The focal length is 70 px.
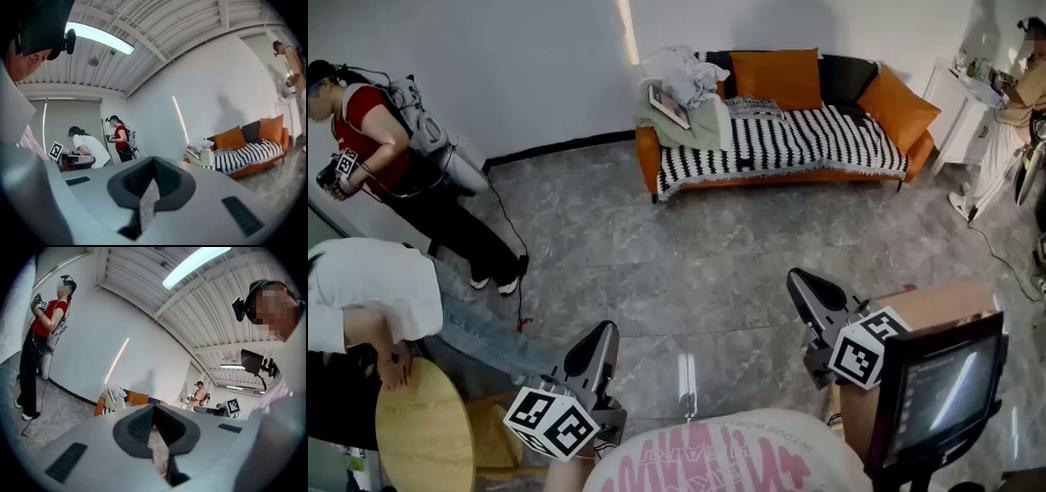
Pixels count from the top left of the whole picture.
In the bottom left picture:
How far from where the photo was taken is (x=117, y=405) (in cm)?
98.1

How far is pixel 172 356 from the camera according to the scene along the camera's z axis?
2197 millimetres

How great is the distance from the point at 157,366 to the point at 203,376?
2.96m

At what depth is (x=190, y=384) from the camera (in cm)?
304.0

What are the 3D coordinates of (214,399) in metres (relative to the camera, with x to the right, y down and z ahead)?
(4.451, 2.115, 4.060)

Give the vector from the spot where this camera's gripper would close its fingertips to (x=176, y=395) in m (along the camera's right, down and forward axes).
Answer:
(0.813, 0.857, 2.277)

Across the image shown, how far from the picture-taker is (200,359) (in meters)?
2.79

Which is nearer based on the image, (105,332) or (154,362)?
(105,332)

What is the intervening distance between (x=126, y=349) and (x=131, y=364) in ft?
1.20

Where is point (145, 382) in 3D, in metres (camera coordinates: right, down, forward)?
(-0.195, 0.316, 1.797)

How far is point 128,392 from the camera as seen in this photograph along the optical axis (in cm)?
150.9

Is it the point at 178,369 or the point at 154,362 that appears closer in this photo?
the point at 154,362

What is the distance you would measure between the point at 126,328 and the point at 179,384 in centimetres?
235.9

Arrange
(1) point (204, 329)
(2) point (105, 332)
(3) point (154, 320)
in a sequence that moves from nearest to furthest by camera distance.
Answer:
(2) point (105, 332)
(1) point (204, 329)
(3) point (154, 320)

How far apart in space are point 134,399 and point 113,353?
3.544 ft

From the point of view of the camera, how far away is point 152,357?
6.097 ft

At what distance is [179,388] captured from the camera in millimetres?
2452

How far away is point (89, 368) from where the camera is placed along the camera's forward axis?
3.861 ft

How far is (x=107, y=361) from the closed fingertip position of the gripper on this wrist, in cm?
159.2

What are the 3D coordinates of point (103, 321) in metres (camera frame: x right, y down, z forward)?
(-1.098, -1.068, 1.225)

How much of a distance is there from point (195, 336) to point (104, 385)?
2.75 m

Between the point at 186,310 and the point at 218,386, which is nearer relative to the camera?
the point at 186,310

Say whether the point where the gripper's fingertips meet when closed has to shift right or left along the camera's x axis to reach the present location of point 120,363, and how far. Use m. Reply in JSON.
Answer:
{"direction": "left", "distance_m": 0.729}

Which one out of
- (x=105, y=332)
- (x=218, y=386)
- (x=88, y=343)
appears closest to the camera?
(x=88, y=343)

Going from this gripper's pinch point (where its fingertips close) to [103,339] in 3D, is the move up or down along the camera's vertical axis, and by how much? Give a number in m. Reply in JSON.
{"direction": "up", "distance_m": 0.688}

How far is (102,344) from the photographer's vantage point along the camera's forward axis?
1278 millimetres

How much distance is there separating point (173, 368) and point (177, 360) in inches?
13.33
